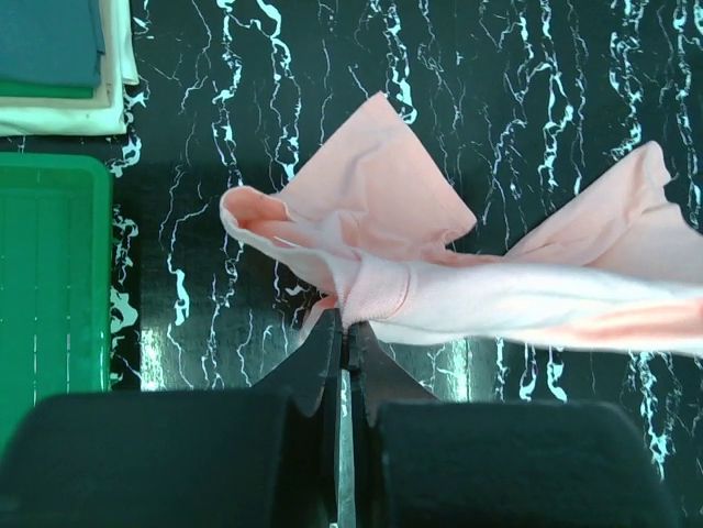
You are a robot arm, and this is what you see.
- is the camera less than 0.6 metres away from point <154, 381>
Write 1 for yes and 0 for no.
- 1
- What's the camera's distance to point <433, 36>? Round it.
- 0.49 metres
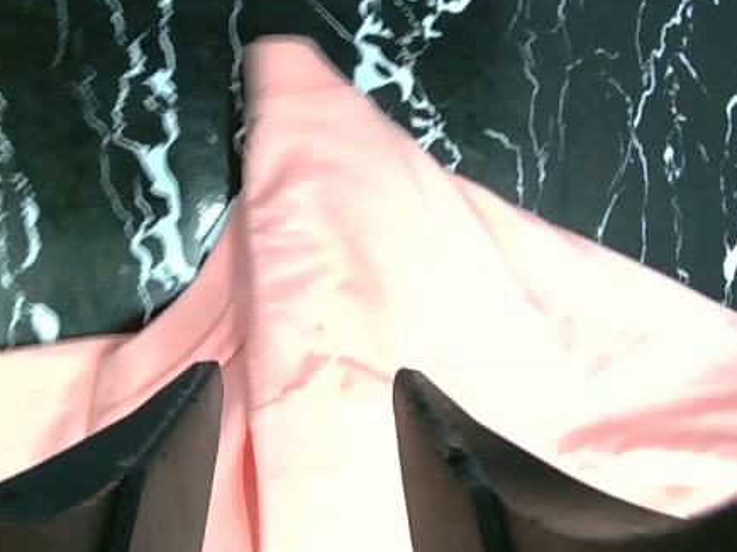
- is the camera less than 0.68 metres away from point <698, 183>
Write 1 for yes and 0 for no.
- 1
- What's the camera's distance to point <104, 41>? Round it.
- 0.24 metres
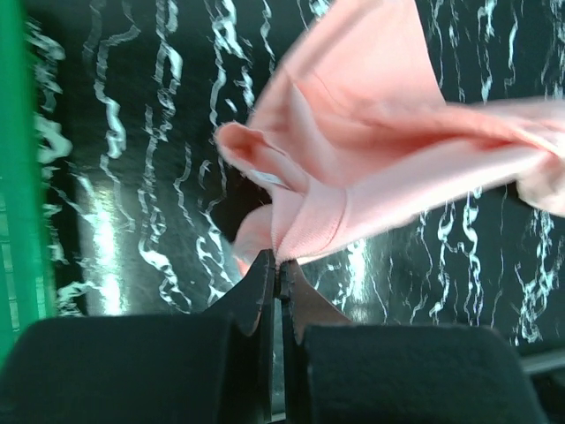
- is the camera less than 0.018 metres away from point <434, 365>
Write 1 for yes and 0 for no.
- 0
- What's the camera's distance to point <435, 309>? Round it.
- 0.45 metres
